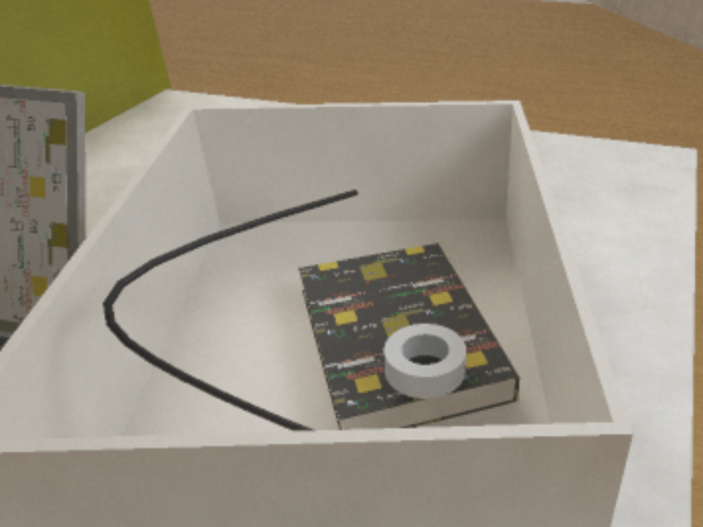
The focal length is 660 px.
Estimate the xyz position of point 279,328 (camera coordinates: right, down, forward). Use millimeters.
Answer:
(-56, 53, 539)

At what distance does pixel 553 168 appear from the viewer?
2.446 ft

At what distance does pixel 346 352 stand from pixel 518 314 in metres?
0.151

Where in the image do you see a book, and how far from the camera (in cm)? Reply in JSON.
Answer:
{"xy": [380, 308], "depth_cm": 50.8}

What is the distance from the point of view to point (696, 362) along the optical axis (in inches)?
57.82

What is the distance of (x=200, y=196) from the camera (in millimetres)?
636

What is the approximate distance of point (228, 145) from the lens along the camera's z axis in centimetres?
64.2

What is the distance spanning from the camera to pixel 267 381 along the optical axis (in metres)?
0.488

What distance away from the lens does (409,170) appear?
63.8cm

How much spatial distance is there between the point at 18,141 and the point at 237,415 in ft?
0.846

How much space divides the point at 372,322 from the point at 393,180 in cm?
19.7

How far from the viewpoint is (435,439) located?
10.85 inches

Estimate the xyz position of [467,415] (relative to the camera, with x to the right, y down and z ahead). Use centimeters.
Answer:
(7.9, 10.4, 43.9)

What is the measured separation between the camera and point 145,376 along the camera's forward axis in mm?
500
